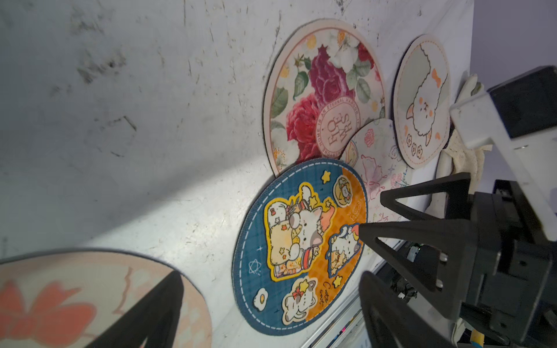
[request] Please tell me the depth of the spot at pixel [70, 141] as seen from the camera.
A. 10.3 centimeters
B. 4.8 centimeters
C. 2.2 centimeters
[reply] A
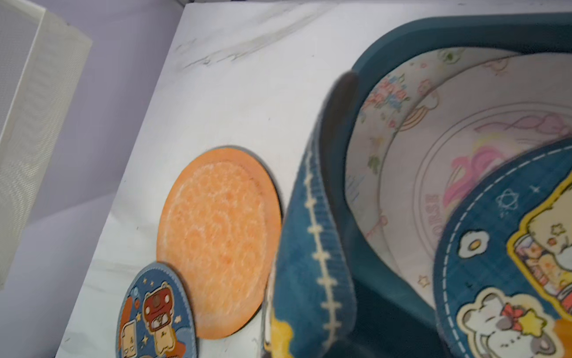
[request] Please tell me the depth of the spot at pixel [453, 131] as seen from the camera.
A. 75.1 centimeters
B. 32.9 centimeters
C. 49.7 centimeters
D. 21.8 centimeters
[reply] D
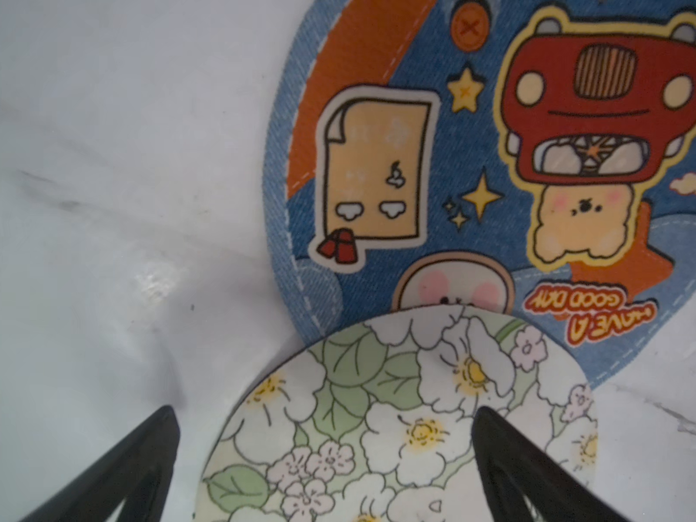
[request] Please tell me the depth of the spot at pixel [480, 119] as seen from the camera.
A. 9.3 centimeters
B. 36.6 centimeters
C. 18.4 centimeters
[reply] A
